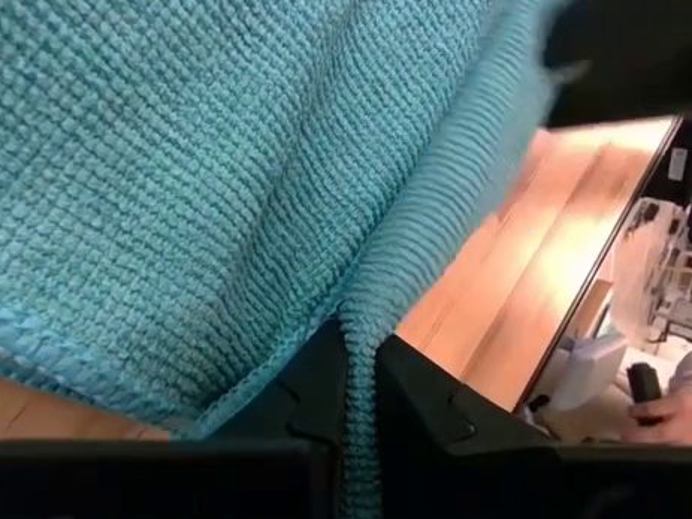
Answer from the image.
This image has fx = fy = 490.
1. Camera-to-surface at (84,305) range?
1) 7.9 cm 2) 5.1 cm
1) 7.9 cm
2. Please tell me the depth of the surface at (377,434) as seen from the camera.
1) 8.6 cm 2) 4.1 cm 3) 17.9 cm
1) 8.6 cm
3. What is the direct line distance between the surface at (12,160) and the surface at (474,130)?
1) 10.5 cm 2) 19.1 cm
1) 10.5 cm
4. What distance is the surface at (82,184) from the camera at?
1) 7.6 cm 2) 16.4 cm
1) 7.6 cm
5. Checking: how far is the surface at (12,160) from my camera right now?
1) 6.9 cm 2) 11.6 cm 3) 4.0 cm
1) 6.9 cm
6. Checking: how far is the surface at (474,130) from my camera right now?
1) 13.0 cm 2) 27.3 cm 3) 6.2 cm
1) 13.0 cm
